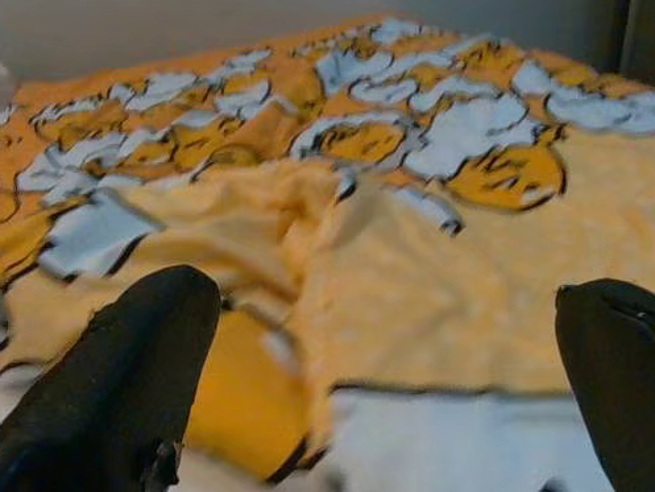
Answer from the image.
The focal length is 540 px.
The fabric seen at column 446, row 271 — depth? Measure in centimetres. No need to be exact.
The fabric seen at column 446, row 271 sits about 38 centimetres away.
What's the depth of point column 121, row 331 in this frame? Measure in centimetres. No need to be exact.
Looks like 7 centimetres.
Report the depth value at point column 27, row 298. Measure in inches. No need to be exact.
Somewhere near 15 inches.
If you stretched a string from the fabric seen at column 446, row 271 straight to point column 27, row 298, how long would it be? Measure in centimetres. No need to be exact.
About 29 centimetres.
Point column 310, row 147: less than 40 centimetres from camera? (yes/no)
no
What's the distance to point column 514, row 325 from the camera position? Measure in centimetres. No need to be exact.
It's about 33 centimetres away.
